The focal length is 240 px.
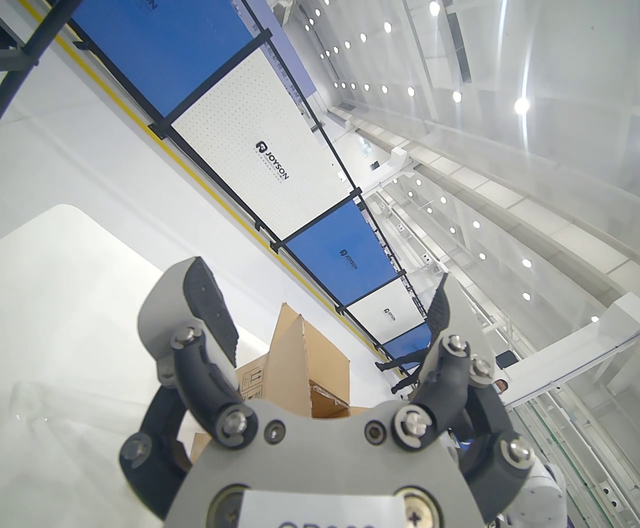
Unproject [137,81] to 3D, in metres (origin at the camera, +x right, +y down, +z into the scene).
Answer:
(-1.553, -1.503, 1.830)

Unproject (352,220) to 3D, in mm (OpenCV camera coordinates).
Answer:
(324, -513, 2790)

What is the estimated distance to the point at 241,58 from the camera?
1819 millimetres

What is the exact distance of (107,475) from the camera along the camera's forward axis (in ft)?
0.899

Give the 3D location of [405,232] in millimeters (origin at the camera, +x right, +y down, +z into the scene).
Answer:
(2179, -864, 6454)

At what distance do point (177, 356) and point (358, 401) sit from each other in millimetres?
2858

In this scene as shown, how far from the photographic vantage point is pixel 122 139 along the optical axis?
1587 millimetres

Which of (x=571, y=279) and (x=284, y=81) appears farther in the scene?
(x=571, y=279)

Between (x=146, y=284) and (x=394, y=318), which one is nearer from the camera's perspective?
(x=146, y=284)

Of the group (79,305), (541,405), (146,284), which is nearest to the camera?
(79,305)

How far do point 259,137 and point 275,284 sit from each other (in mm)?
1394

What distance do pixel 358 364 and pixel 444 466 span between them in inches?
132.05

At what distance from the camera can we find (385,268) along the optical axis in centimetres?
323.0

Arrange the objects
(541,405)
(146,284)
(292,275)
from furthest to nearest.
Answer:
(541,405)
(292,275)
(146,284)

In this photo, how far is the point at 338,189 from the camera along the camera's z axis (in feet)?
8.452

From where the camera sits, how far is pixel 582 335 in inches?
168.76

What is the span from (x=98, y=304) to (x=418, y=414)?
1.689 feet

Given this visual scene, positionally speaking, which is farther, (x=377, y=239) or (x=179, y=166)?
(x=377, y=239)

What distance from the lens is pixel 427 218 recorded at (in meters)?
6.750

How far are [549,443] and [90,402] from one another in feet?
26.771

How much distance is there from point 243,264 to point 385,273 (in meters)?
1.967

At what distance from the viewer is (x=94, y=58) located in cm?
176.3

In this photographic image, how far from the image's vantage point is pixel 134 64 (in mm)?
1761
